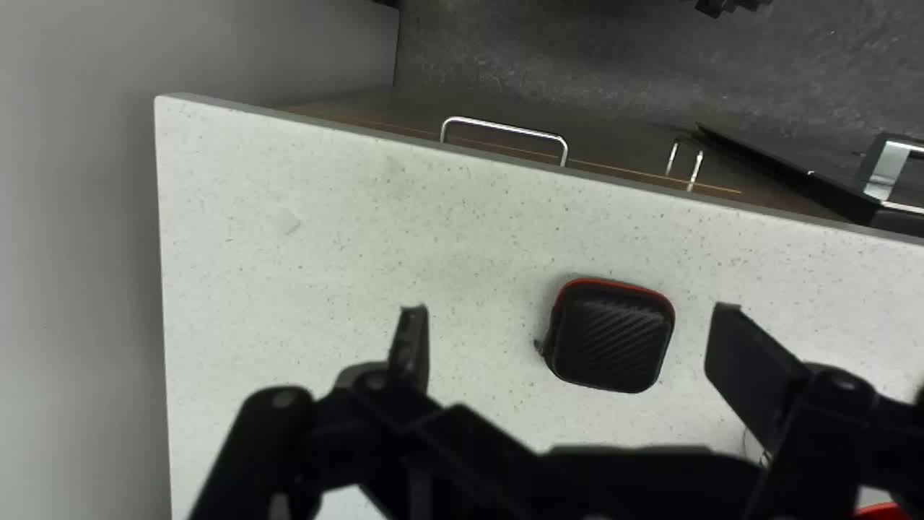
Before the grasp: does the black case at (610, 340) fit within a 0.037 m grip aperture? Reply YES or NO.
NO

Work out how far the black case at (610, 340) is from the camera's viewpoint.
0.336 m

